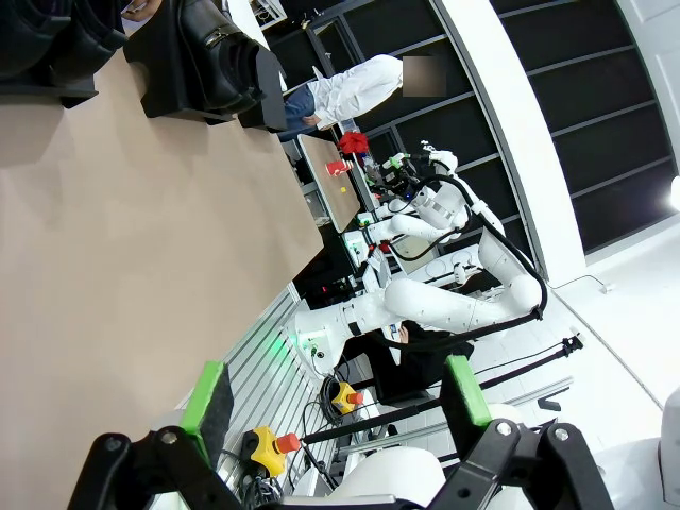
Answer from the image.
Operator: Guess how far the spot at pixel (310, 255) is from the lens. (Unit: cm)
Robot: 109.5 cm
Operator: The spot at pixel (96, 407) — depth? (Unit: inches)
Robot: 11.6 in
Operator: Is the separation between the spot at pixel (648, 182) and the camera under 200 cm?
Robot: no
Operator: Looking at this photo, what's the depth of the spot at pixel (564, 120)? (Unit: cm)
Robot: 361.9 cm
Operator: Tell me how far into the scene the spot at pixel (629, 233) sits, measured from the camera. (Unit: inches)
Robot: 147.0 in
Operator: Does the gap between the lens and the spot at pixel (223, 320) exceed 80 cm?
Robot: no
